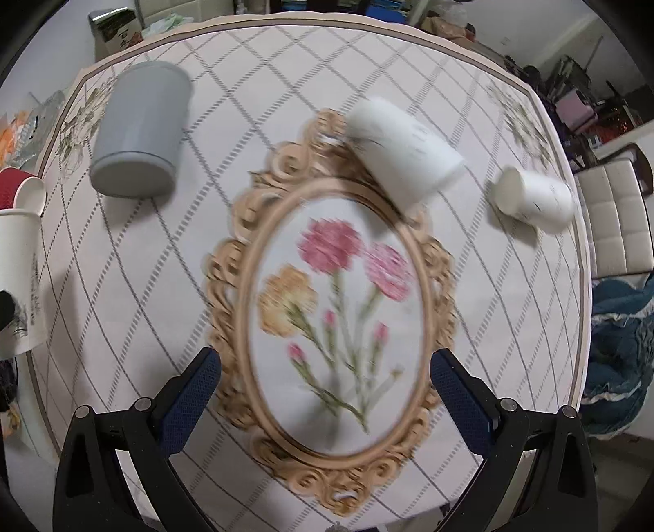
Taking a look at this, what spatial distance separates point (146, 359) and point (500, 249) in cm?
36.8

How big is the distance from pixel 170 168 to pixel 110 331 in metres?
0.157

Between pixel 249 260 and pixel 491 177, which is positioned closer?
pixel 249 260

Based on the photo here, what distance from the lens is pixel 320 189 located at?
7.93 inches

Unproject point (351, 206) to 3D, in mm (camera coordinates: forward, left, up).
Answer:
(204, -23, 60)

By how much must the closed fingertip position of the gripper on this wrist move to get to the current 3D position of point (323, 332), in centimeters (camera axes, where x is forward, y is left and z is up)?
(6.5, 0.2, -0.6)

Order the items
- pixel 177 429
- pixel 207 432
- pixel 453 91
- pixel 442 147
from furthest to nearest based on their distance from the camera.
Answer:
pixel 453 91 > pixel 207 432 > pixel 442 147 > pixel 177 429

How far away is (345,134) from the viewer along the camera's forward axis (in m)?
0.182

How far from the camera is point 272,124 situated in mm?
200

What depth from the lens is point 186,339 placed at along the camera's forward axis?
0.588 ft

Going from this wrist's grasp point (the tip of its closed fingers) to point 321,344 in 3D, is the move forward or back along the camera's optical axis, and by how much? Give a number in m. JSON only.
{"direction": "forward", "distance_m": 0.064}

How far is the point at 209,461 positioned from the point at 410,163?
0.301m

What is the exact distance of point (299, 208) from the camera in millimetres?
198

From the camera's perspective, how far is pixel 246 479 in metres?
0.175

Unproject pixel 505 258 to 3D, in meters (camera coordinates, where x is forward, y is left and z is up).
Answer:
(0.225, -0.198, 0.021)

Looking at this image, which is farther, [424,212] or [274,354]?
[424,212]

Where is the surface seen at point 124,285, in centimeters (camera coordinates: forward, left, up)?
(17.3, 18.0, -0.7)

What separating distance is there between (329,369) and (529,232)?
11.36 inches

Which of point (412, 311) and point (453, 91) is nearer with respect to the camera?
point (412, 311)

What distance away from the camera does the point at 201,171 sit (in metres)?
0.189

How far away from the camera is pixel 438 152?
0.146m

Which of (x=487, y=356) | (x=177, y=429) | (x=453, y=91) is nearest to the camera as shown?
(x=177, y=429)

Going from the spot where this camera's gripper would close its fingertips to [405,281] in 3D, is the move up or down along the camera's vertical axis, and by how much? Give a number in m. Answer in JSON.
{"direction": "up", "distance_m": 0.034}

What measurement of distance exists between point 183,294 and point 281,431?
0.460ft

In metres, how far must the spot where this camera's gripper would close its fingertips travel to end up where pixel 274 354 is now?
0.075

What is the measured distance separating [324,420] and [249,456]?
0.261 ft

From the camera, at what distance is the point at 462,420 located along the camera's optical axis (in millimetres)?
75
